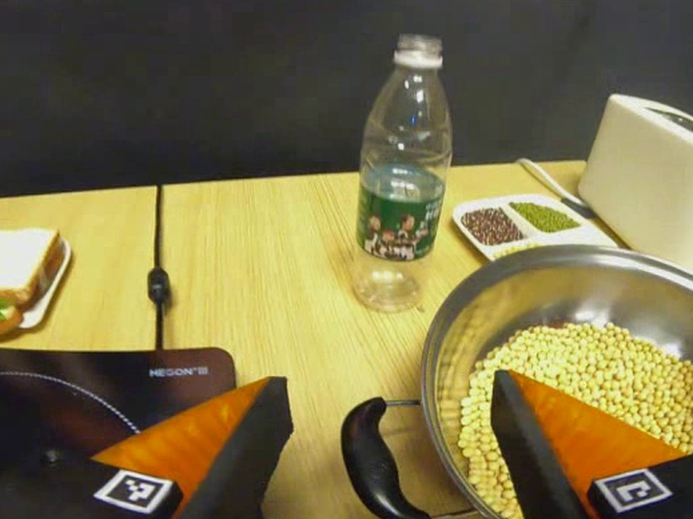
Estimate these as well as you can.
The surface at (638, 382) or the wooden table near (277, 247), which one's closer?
the surface at (638, 382)
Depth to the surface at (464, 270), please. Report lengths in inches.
14.7 inches
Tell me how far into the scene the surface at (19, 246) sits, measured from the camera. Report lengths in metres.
0.293 metres
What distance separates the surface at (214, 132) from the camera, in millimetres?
523 millimetres
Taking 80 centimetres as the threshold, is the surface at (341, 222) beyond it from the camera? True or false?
false
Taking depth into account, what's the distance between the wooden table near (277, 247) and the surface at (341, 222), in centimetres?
7.9 centimetres
